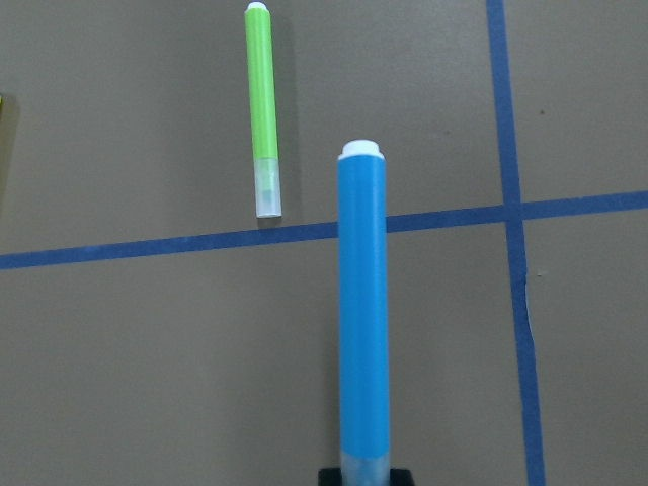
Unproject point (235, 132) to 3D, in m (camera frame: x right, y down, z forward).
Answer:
(-0.057, -0.070, 0.298)

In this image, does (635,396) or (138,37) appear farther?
(138,37)

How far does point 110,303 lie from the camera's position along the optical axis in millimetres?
306

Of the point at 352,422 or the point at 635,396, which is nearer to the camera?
the point at 352,422

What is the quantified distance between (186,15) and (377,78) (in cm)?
13.3

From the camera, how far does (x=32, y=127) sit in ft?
1.042

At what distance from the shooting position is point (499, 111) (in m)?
0.276

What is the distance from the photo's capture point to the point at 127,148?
30.8cm

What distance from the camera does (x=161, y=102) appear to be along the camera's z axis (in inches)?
12.04

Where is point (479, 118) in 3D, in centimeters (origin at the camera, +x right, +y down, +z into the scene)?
(9.2, -7.3, 27.8)

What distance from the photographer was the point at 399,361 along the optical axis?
28.0 cm

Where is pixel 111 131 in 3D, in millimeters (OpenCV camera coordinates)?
(-141, -73, 310)

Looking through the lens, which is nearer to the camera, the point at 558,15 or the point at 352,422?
the point at 352,422

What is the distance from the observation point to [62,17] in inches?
12.50

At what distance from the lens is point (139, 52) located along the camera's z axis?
30.9 centimetres

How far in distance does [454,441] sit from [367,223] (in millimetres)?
188

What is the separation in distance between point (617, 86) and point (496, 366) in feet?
0.576

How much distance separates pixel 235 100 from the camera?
0.980ft

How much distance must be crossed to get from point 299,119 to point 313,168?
0.032 meters

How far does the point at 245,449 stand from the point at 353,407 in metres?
0.173

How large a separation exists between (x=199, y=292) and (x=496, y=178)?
19.5 centimetres

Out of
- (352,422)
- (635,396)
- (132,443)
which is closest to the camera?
(352,422)

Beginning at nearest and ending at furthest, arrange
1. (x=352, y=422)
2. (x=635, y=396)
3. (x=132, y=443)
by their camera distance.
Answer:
(x=352, y=422) → (x=635, y=396) → (x=132, y=443)
